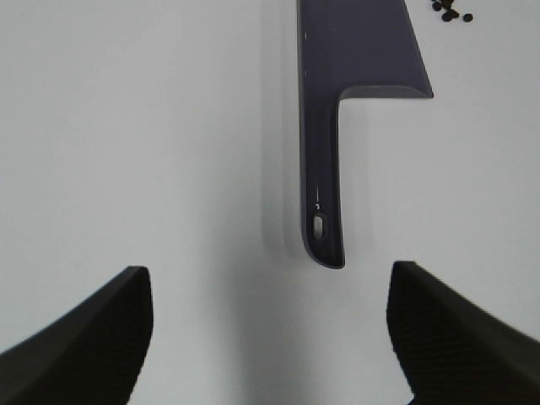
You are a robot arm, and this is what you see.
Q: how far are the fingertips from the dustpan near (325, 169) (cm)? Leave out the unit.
19.7

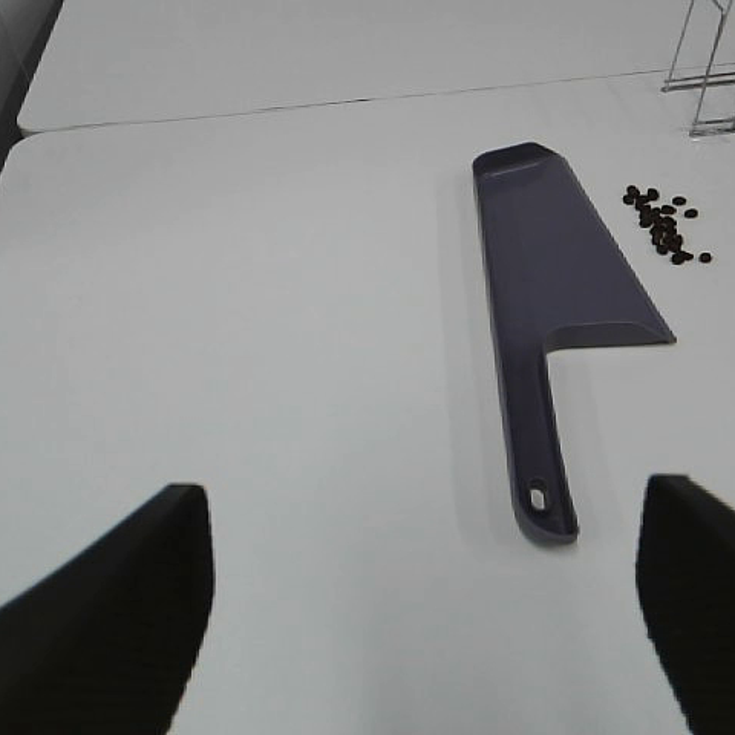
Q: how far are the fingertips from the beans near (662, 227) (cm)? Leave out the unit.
42.7

